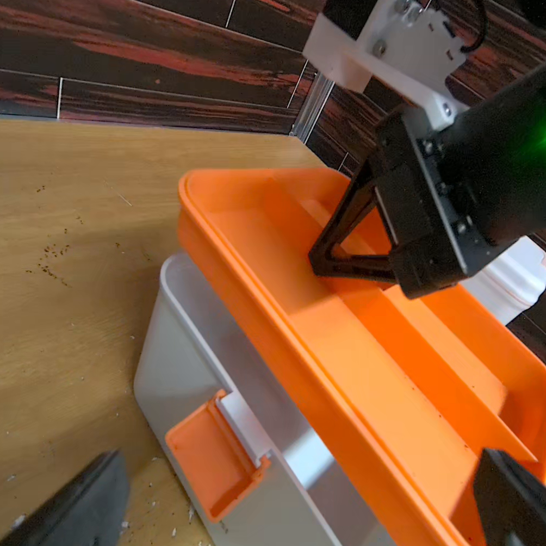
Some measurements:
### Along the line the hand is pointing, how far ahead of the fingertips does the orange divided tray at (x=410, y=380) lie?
0.099 m forward.

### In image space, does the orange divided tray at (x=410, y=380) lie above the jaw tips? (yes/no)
Yes.

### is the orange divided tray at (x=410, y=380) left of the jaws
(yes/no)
no

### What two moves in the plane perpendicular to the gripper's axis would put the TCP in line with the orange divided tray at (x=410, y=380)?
0.067 m right, 0.065 m down.

